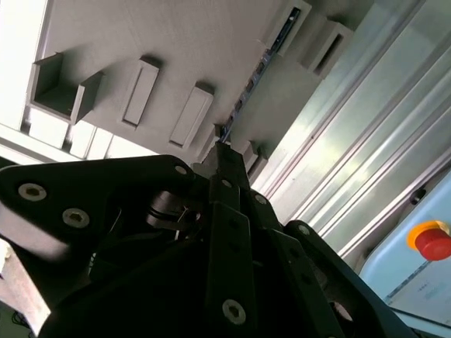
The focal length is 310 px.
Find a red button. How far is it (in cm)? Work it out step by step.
Pixel: (432, 242)
Edge pixels: (433, 229), (433, 260)
Apparent span = 260 − 229 = 31 px
Actual span ≈ 2.8 cm
Distance from the camera = focal length × actual span / apparent span = 310 × 2.8 / 31 = 28.0 cm
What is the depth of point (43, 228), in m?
0.068
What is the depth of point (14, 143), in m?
0.292
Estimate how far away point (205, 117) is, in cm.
26.3
